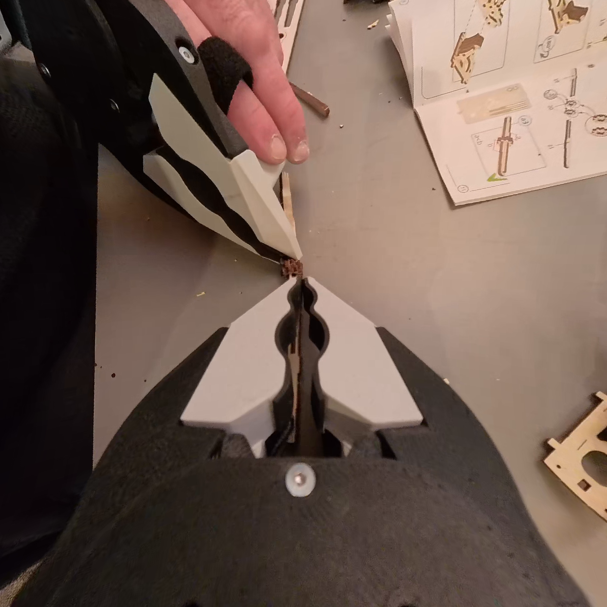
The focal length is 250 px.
Report the depth value at the surface at (487,131).
[A] 9.6 in
[B] 4.7 in
[C] 3.3 in
[D] 6.7 in
D
Along the viewing direction, how far away is the short brown rod at (310,100)?
[A] 7.8 in
[B] 12.8 in
[C] 4.8 in
[D] 20.8 in
A
Which has the larger distance to the camera, the surface at (300,438) or the open instruction booklet at (525,115)?
[A] the surface at (300,438)
[B] the open instruction booklet at (525,115)
B
Q: distance between the open instruction booklet at (525,115) and the short brown rod at (310,100)?
[A] 1.9 in
[B] 5.9 in
[C] 3.3 in
B
Could you estimate how far the small dark toothed collar at (291,267) is from the camera?
[A] 3.2 in
[B] 6.1 in
B
